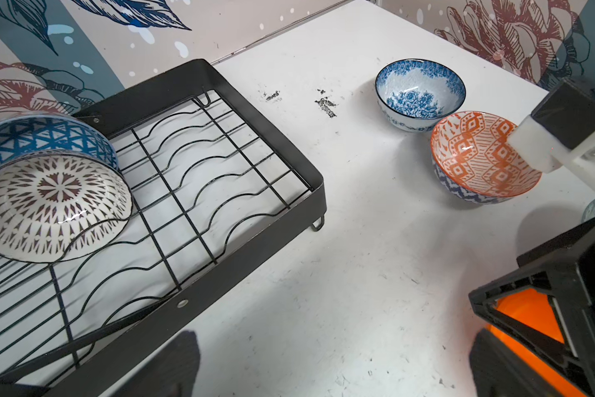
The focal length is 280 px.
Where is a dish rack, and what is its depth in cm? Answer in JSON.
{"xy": [42, 332], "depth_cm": 25.2}
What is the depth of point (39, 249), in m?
0.283
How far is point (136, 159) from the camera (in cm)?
36.1
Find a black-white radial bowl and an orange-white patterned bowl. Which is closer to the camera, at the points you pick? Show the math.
Black-white radial bowl: pixel (51, 205), depth ~ 29.9 cm
Orange-white patterned bowl: pixel (481, 170), depth ~ 35.1 cm
Depths: 29.9 < 35.1
Answer: black-white radial bowl
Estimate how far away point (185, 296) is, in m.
0.223
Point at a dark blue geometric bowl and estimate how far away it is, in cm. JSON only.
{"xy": [28, 134], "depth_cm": 26.6}
